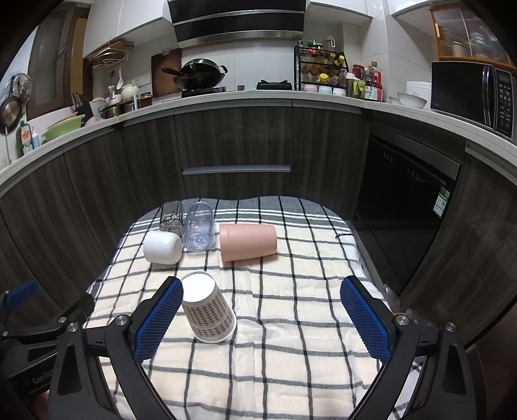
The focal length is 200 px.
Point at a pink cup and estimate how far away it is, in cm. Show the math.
Position in the image: (243, 241)
Edge pixels: (220, 243), (276, 241)
Apparent span = sqrt((276 - 220)^2 + (243 - 241)^2) = 56 px
Real span ≈ 10.4 cm
Depth = focal length * real span / apparent span = 200 * 10.4 / 56 = 37.1 cm
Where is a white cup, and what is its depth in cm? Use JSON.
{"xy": [162, 247], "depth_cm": 34.0}
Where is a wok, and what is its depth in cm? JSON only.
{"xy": [200, 73], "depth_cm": 83.9}
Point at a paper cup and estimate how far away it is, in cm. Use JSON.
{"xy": [212, 320], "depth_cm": 22.4}
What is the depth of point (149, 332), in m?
0.065
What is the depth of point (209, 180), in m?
1.042
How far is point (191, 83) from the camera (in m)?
0.905
